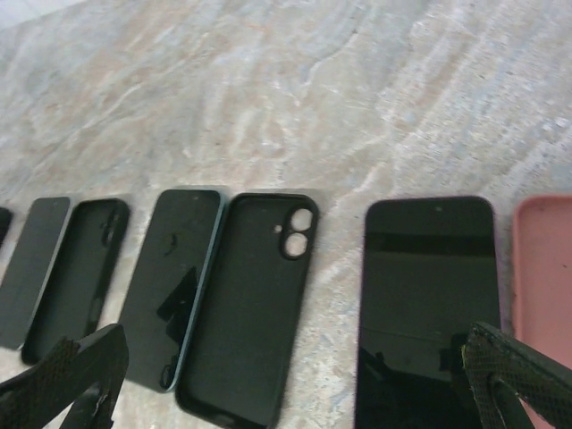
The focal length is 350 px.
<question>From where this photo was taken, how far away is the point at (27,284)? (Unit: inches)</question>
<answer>I'd estimate 12.8 in.</answer>
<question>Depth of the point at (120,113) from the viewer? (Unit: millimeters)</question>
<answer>The depth is 385 mm.</answer>
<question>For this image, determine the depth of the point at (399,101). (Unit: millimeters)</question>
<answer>Estimated at 247 mm.</answer>
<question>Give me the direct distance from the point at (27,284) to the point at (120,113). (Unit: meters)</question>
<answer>Roughly 0.197 m.</answer>
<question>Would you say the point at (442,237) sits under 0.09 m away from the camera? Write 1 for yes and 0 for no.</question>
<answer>0</answer>
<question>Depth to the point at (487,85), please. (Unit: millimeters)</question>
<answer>It's 225 mm away.</answer>
